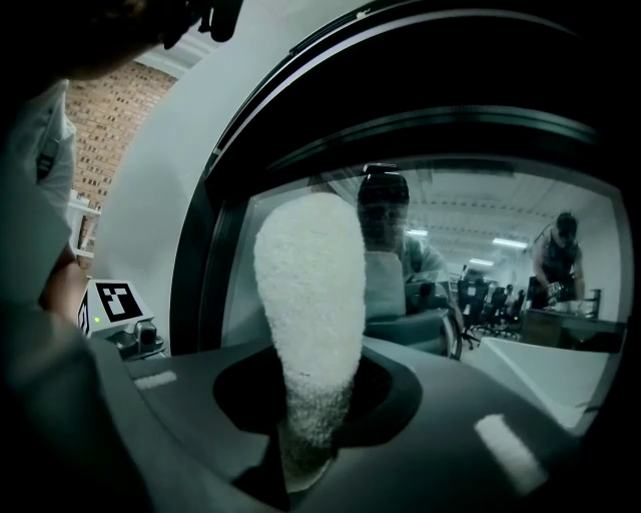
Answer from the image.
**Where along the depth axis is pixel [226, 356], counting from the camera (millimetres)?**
57

